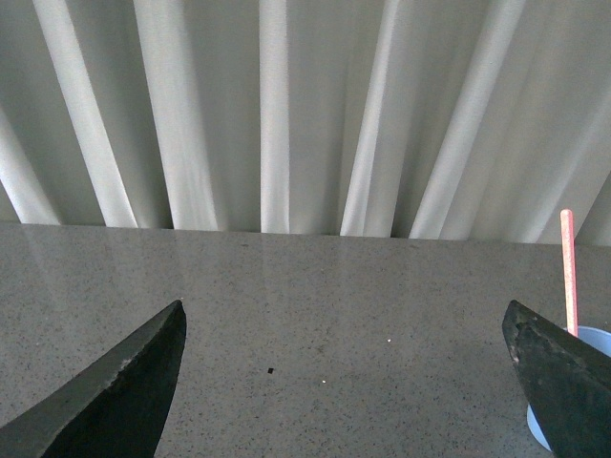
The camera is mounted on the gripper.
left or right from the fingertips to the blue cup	right
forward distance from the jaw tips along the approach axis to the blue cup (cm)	16.5
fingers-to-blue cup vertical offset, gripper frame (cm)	down: 17.4
